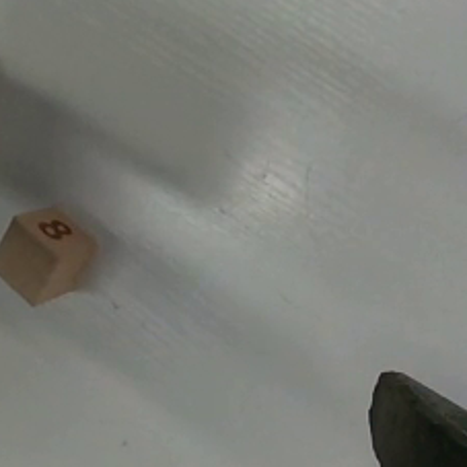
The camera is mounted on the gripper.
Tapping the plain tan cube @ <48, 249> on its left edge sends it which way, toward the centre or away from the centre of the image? toward the centre
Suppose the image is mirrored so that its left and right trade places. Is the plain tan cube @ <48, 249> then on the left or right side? right
